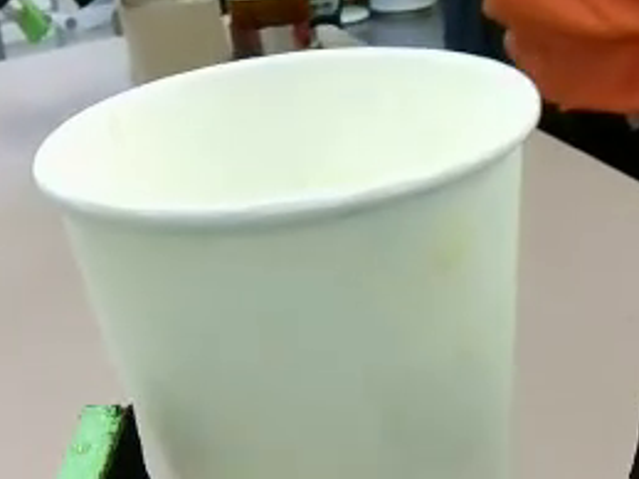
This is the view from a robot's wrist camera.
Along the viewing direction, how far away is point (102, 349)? ~414 millimetres
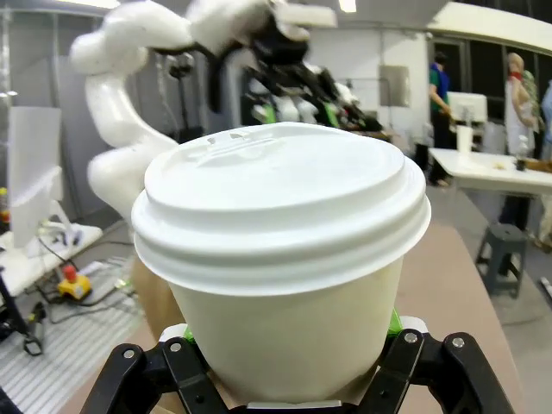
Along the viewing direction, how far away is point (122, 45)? ~536 millimetres
